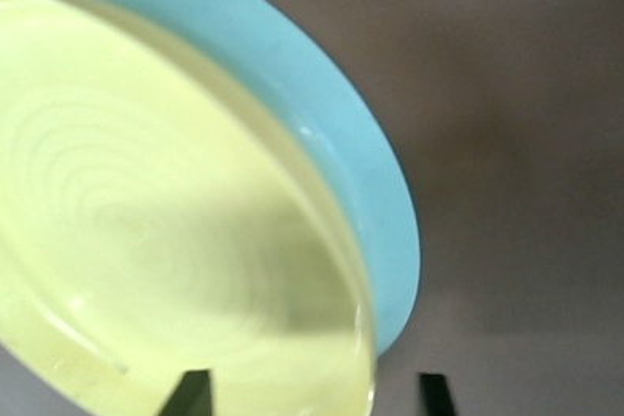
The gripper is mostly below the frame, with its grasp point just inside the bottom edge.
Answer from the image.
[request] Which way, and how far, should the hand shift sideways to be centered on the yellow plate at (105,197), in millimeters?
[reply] The side-to-side move that centers the gripper on the yellow plate is 73 mm to the left.
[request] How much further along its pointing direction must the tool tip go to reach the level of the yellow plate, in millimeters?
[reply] Looking down the gripper's axis, the fingertips are behind the yellow plate by 48 mm.
